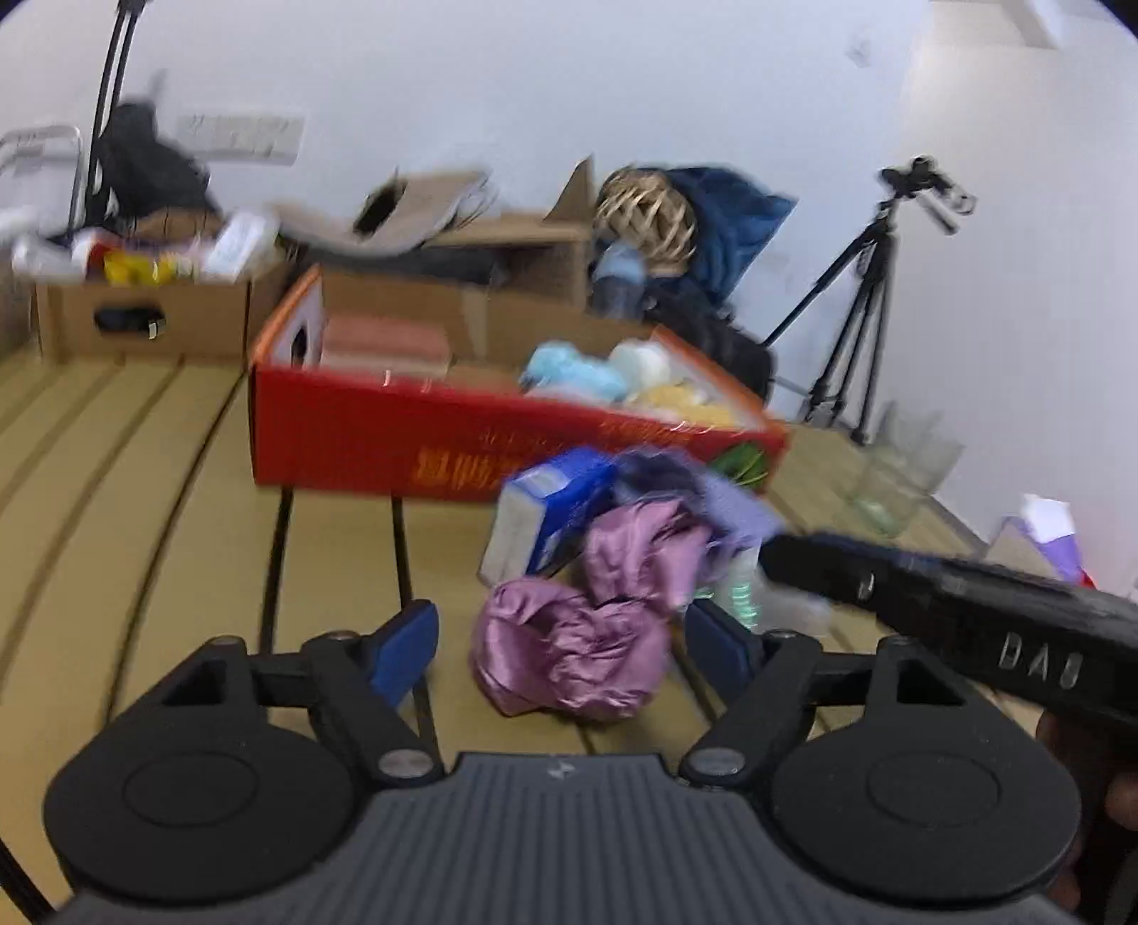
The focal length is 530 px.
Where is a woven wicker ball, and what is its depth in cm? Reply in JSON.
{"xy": [641, 210], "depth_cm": 85.0}
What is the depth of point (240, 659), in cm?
8.0
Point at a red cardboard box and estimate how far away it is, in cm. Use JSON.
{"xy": [326, 428], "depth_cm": 23.8}
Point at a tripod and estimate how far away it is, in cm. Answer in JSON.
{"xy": [875, 248], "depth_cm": 88.3}
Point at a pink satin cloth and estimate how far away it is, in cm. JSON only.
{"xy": [547, 647], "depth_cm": 17.6}
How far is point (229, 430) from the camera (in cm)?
28.2
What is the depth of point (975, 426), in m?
1.509
